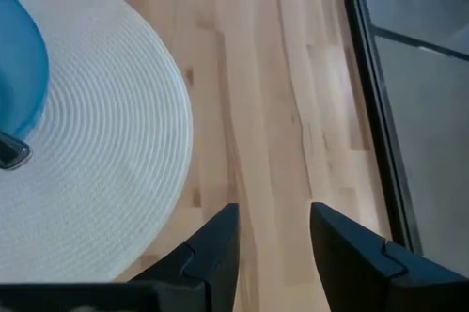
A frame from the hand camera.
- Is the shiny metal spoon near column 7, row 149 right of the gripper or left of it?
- Left.
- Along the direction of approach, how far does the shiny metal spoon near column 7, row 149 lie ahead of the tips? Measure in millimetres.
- Roughly 90 millimetres.
